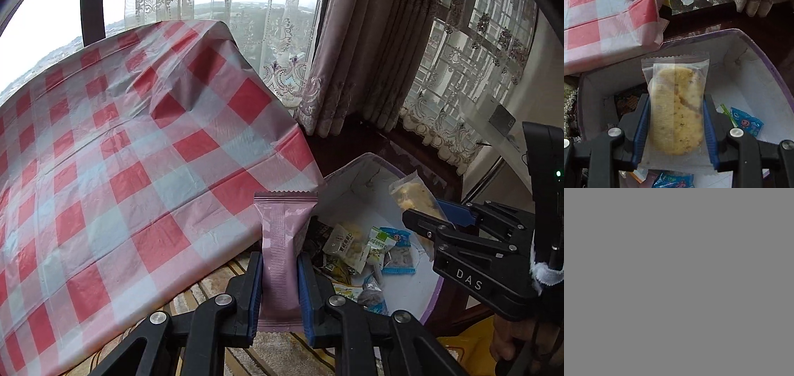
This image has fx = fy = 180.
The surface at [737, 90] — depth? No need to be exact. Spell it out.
Fifteen inches
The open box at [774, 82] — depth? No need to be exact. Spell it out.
Eleven inches
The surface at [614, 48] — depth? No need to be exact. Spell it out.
Nine inches
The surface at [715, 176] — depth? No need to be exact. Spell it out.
Twelve inches
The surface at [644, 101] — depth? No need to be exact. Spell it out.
Four inches
